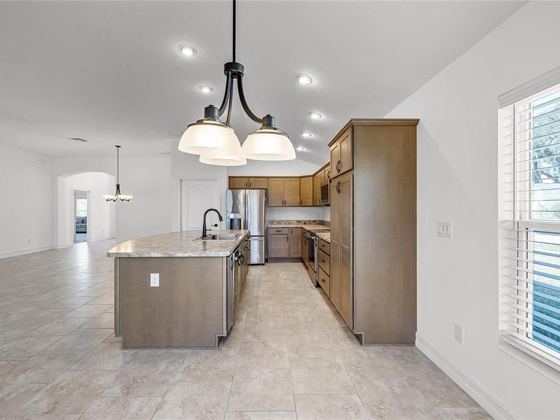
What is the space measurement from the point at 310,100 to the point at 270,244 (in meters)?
3.90

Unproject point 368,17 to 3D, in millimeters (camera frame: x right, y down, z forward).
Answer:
(615, -1341, 1887)

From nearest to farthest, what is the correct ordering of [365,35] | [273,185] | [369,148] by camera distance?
[365,35] → [369,148] → [273,185]

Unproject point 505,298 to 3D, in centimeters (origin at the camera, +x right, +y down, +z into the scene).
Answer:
(136, 53, 166)

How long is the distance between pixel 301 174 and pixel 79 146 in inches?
217

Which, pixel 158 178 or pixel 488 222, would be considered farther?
pixel 158 178

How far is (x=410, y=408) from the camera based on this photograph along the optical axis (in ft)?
5.65

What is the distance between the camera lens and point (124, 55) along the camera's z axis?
2600 mm

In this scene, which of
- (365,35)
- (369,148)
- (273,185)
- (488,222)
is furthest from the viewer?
(273,185)

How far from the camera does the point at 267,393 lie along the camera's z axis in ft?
6.06

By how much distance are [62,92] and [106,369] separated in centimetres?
341

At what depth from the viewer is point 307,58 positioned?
248 cm

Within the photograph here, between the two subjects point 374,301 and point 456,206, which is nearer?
point 456,206

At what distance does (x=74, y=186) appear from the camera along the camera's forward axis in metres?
8.70

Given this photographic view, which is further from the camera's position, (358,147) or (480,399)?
(358,147)

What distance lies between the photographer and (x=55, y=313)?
320 centimetres

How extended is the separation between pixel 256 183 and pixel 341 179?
403 centimetres

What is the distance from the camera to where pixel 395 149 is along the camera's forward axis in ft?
8.26

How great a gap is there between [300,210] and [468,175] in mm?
5351

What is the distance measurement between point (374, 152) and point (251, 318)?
7.45ft

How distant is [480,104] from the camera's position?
1.80 m

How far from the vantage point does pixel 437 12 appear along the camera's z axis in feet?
5.67

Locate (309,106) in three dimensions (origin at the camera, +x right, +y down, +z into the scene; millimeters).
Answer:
(385, -1369, 3551)
